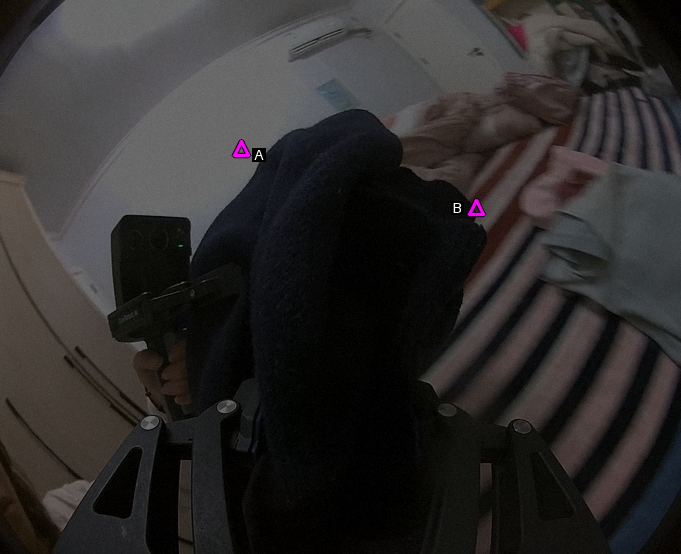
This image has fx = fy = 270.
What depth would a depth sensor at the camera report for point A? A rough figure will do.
about 82 inches

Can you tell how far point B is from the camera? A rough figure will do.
about 24 inches

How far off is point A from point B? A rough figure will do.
about 85 inches

